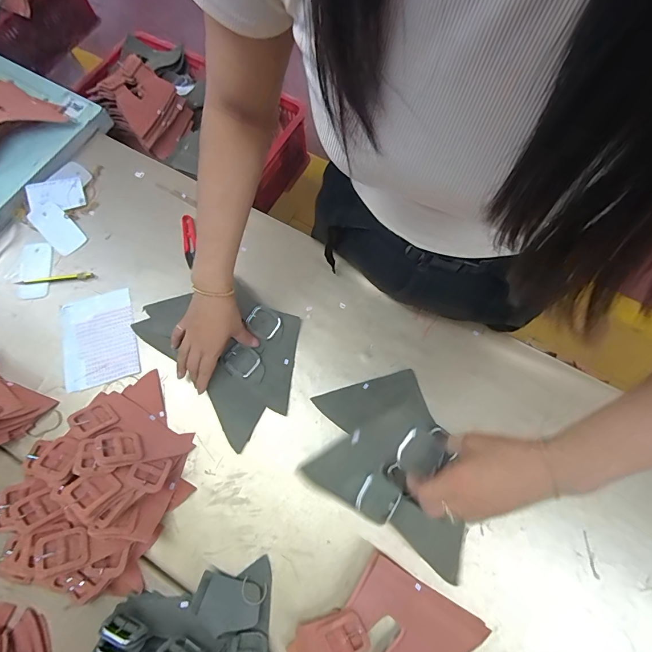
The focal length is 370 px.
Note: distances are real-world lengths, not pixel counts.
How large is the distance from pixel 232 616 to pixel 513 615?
1.128 feet

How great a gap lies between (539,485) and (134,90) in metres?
1.02

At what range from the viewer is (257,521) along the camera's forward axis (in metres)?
0.51

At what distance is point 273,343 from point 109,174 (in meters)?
0.46

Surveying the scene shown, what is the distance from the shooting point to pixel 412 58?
0.20 metres

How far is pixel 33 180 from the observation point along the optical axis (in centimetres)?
65.5

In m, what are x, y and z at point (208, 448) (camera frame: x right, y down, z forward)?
(-0.169, 0.177, 0.537)

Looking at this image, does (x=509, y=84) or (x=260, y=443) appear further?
(x=260, y=443)

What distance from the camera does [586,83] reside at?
0.16 metres

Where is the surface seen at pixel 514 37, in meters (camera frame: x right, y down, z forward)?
(0.088, -0.135, 0.175)

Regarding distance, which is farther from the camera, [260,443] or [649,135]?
[260,443]

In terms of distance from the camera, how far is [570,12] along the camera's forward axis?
0.16 meters

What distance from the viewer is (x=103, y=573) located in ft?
1.49

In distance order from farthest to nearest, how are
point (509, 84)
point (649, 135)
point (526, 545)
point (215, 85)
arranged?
point (526, 545), point (215, 85), point (509, 84), point (649, 135)

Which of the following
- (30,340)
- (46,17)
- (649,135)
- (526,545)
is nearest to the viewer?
(649,135)

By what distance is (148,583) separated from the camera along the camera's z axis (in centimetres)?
48.1

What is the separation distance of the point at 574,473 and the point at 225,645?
428 millimetres

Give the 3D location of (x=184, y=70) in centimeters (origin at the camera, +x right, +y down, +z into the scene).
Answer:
(-38.6, -69.7, 100.5)

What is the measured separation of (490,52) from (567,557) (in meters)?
0.58

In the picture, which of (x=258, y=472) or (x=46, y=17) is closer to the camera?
(x=258, y=472)

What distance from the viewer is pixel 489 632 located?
1.504 ft

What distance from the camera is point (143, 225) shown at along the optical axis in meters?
0.65

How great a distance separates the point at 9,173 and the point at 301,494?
29.16 inches
